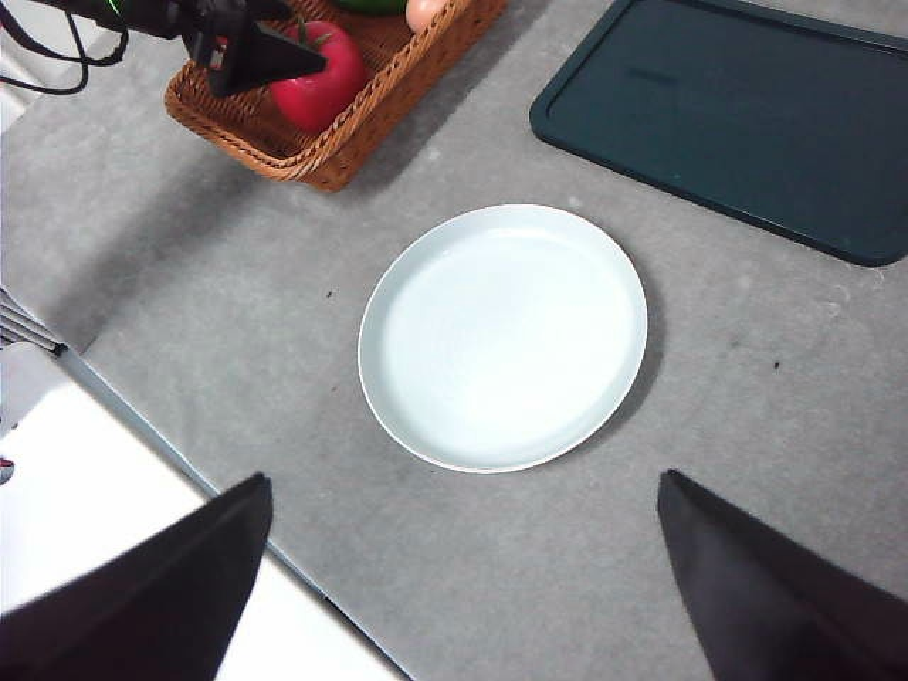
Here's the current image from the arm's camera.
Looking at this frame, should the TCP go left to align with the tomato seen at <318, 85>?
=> yes
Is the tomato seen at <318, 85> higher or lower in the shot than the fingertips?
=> higher
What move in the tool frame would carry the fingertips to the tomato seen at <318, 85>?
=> left: 10.8 cm, up: 7.5 cm, forward: 40.6 cm
